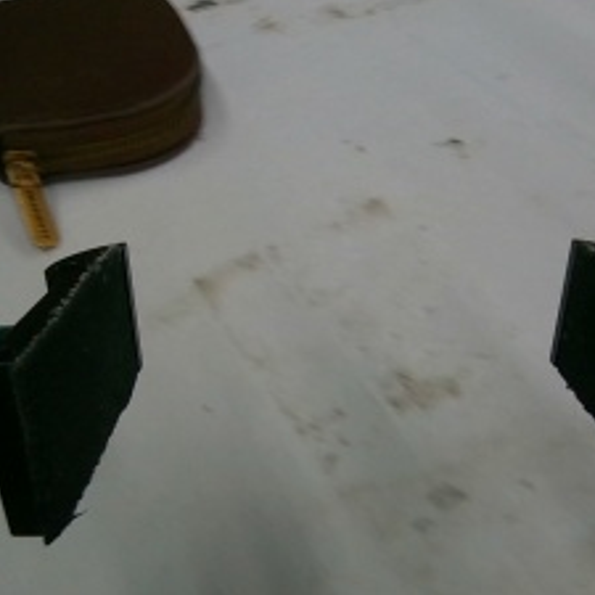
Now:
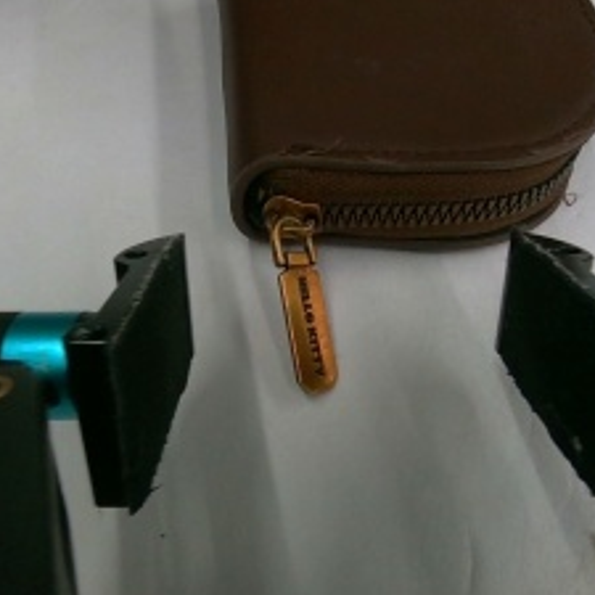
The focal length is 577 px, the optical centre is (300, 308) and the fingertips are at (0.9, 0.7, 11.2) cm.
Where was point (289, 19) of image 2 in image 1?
[12, 64]
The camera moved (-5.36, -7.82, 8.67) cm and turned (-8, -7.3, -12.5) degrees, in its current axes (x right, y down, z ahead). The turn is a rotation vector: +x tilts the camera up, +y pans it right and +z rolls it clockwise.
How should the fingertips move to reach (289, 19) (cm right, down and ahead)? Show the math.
In image 1: (12, 64)
Lens distortion: small
Corrected for the turn = (12, 64) rotated by (8, 7.3, 12.5) degrees = (149, -74)
Disparity in x = 149 - 289 = -140 px
Pixels from centre = 149 - 300 = -151 px
Depth = (focal length * move right - pixels from centre * move ahead) / disparity = (577 * (-5.36) - (-151) * 8.67) / (-140) = (-3092.72 - (-1309.17)) / (-140) = -1783.55 / (-140) = 12.7 cm
Right of the camera = (x - centre x) * depth / focal length = (289 - 300) * 12.7 / 577 = -0.2 cm
Down from the camera = (y - centre y) * depth / focal length = (19 - 308) * 12.7 / 577 = -6.4 cm
From the fingertips = (right, down, depth) - fingertips = (-0.2, -6.4, 12.7) - (0.9, 0.7, 11.2) = (-1.1, -7.1, 1.5) cm
Between the fingers? no
